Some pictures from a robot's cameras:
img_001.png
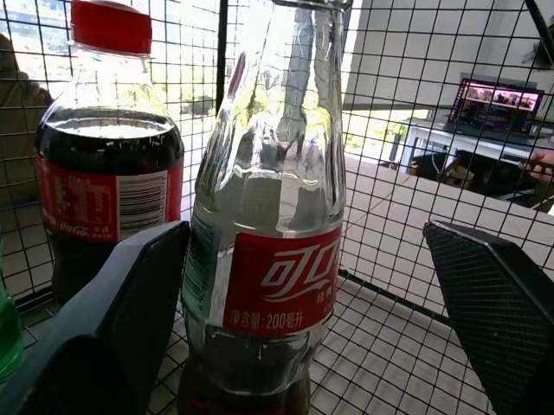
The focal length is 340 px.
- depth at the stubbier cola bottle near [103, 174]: 5.2 in.
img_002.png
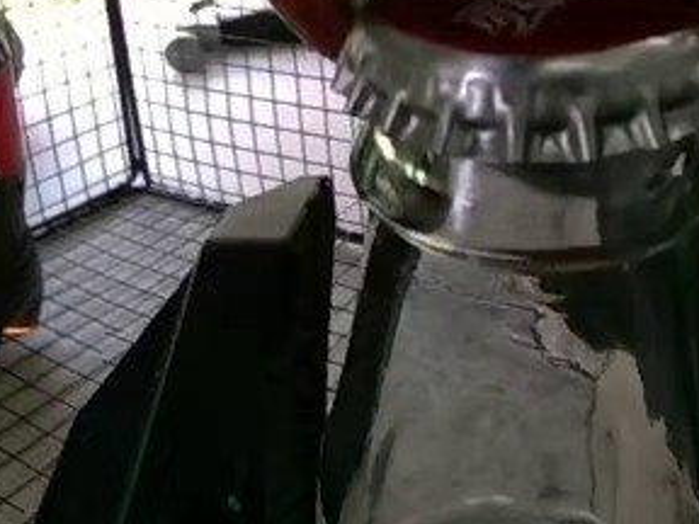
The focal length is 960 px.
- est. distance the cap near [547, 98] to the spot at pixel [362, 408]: 1.4 in.
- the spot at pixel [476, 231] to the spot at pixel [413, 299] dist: 0.4 in.
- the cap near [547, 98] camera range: 2.6 in.
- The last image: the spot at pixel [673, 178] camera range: 2.9 in.
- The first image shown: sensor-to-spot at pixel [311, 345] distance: 4.3 in.
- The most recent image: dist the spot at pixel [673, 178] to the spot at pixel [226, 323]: 1.5 in.
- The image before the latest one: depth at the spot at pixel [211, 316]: 3.9 in.
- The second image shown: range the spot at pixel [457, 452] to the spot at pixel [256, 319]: 0.8 in.
